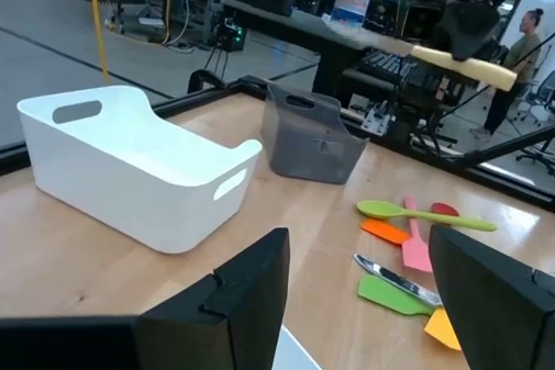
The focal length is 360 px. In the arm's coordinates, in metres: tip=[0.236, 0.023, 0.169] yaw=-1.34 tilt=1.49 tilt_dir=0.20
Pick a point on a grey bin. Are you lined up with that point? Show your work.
Grey bin: at (311, 137)
Spot straight below the gripper: below the picture
Error right in the picture ~ 0.004 m
Error up in the picture ~ 0.365 m
Picture right, in the arm's axes = (cos(yaw), sin(yaw)) = (cos(-1.34), sin(-1.34)) = (0.229, -0.973)
Picture up, in the arm's axes = (-sin(yaw), cos(yaw)) = (0.973, 0.229)
Move = error right * picture right + error up * picture up = 0.004 * (0.229, -0.973) + 0.365 * (0.973, 0.229) = (0.356, 0.080) m
Goal = tip + move = (0.236, 0.023) + (0.356, 0.080) = (0.592, 0.103) m
Distance to move = sqrt(0.356**2 + 0.080**2) = 0.365 m
Lined up (within 0.02 m)? 0.365 >= 0.02, so no
